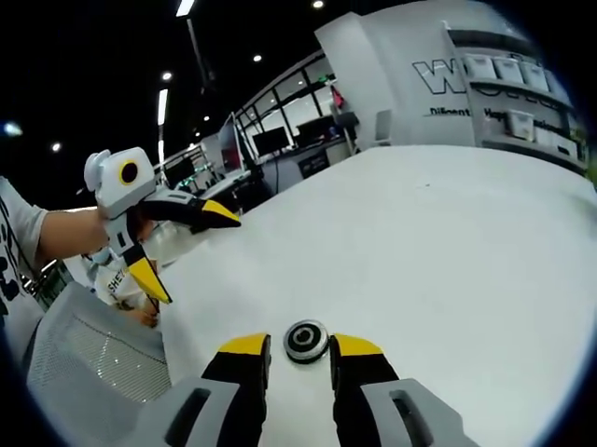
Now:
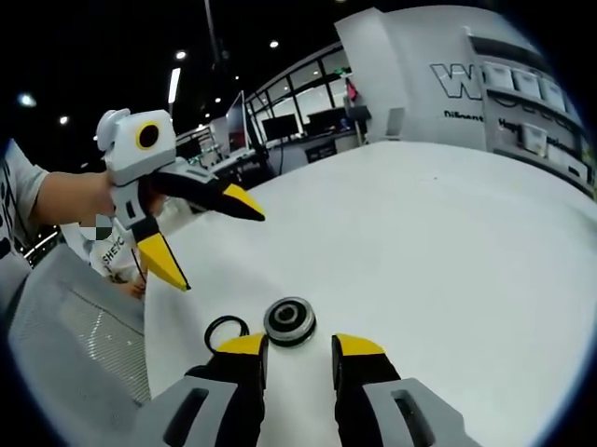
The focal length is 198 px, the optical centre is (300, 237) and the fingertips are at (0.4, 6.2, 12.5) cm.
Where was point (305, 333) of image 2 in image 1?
[321, 352]
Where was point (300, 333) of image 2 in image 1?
[316, 352]
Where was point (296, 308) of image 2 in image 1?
[311, 331]
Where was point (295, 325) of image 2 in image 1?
[311, 346]
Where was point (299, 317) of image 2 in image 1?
[315, 338]
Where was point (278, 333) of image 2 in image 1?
[297, 353]
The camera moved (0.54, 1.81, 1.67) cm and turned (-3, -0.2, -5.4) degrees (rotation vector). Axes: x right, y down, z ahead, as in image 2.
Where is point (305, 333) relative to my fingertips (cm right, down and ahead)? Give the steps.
Same point in image 1: (321, 352)
Lens distortion: too large to triangulate
Depth ≈ 13.8 cm
Right of the camera ≈ 0.4 cm
Down from the camera ≈ 7.3 cm
Offset = (right, down, depth) − fingertips = (0.4, 7.3, 13.8) − (0.4, 6.2, 12.5) = (0.0, 1.1, 1.3) cm
Is that point where the fingertips would close? maybe
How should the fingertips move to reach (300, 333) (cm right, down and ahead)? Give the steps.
Same point in image 1: (316, 352)
Lens distortion: too large to triangulate
Depth ≈ 13.4 cm
Right of the camera ≈ 0.1 cm
Down from the camera ≈ 7.1 cm
Offset = (right, down, depth) − fingertips = (0.1, 7.1, 13.4) − (0.4, 6.2, 12.5) = (-0.3, 0.9, 0.9) cm
Is that point where the fingertips would close? maybe
